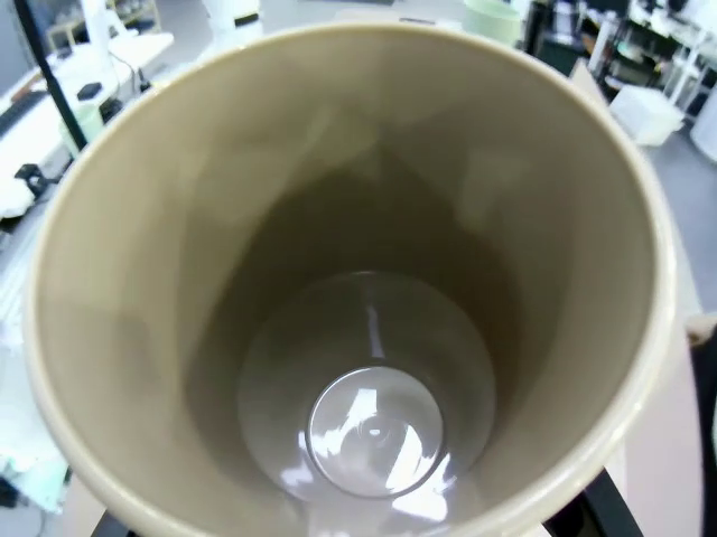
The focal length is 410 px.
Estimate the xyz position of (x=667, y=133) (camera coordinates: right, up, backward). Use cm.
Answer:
(203.2, 96.9, -207.0)

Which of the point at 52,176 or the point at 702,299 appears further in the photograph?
the point at 702,299

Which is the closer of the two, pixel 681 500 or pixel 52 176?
pixel 681 500

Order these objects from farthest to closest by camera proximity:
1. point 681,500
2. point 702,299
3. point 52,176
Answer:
point 702,299, point 52,176, point 681,500

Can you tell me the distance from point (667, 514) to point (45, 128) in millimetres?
1276

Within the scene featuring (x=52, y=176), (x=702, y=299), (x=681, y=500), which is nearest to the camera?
(x=681, y=500)

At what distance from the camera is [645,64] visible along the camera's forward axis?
80.78 inches

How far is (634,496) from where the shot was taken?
263mm

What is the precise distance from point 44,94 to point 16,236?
53.1 centimetres

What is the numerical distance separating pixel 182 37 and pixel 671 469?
3.825 meters

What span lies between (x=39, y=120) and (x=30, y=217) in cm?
32.0

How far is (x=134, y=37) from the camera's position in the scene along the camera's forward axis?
972 millimetres

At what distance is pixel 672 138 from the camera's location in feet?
7.494

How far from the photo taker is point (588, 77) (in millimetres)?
699

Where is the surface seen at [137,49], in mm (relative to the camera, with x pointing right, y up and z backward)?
(-658, 663, -920)

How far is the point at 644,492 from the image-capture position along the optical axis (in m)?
0.263

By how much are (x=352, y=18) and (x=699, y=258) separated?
2036 mm

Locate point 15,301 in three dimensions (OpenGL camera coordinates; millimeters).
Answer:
(-614, -41, -527)

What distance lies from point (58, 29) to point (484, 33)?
3.029m

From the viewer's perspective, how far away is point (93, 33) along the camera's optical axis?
0.667m

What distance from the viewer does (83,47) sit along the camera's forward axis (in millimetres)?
993

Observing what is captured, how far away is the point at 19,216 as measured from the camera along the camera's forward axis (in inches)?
25.16
